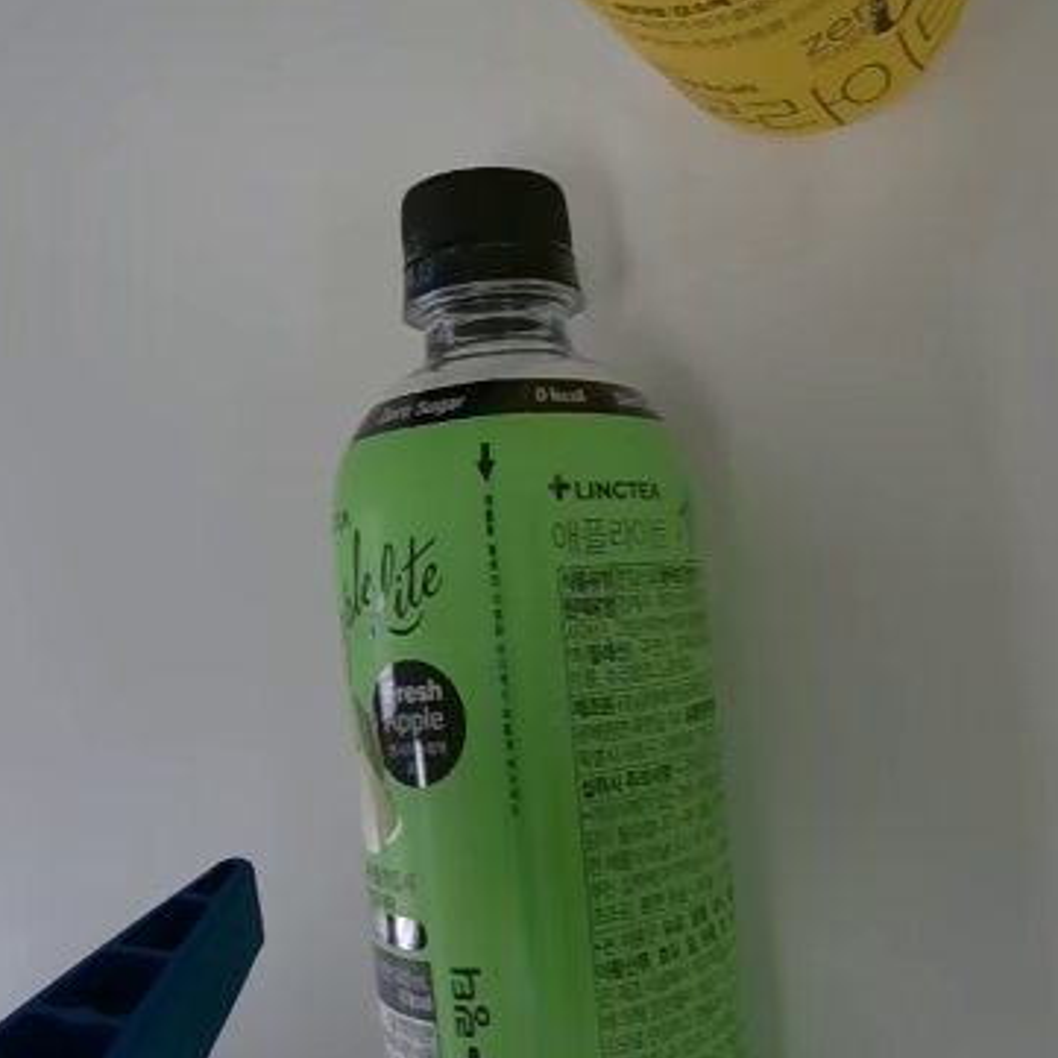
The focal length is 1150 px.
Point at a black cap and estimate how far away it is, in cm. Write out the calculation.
Location: (467, 224)
Edges: (402, 241), (568, 224)
Apparent size = sqrt((568 - 402)^2 + (241 - 224)^2) = 167 px
Physical size ≈ 2.9 cm
Depth = focal length * physical size / apparent size = 1150 * 2.9 / 167 = 20.0 cm
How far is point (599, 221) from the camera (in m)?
0.235
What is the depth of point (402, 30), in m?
0.251
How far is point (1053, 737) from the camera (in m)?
0.204
